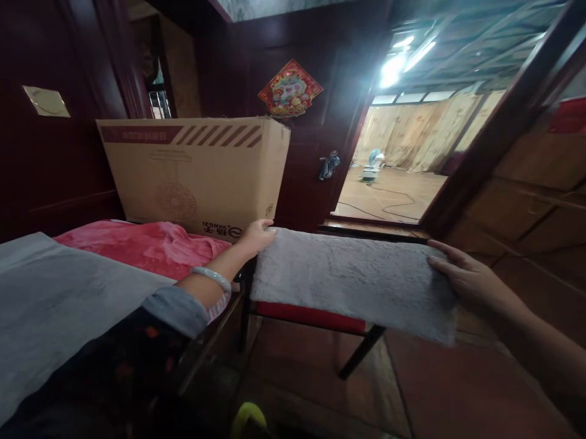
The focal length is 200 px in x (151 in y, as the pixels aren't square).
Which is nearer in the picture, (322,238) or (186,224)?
(322,238)

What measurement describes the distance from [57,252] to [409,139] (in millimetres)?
7220

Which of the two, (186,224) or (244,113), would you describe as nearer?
(186,224)

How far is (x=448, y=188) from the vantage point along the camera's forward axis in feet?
6.79

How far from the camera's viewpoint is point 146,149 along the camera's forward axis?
0.53 m

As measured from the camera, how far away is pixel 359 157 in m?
6.41

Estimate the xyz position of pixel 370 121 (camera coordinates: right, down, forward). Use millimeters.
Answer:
(1811, -3183, 5569)

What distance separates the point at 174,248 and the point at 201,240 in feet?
0.31

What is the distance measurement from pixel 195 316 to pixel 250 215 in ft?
1.45

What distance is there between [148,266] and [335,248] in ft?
1.61

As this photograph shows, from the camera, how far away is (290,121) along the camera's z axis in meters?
1.54

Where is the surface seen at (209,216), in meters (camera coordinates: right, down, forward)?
(-0.286, -0.012, 0.627)

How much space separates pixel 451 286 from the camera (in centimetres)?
37.0

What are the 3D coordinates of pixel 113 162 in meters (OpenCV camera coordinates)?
(-0.637, -0.273, 0.568)

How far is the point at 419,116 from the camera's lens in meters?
5.14

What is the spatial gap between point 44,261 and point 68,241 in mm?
159

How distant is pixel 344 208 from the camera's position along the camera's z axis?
280.9cm

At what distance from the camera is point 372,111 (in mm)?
5415

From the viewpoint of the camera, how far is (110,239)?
0.53 metres

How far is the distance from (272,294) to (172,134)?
606 mm

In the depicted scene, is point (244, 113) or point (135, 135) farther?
point (244, 113)

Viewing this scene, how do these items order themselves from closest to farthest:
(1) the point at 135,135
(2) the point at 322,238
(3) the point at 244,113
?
(2) the point at 322,238 < (1) the point at 135,135 < (3) the point at 244,113

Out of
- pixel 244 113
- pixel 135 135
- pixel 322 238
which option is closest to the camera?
pixel 322 238
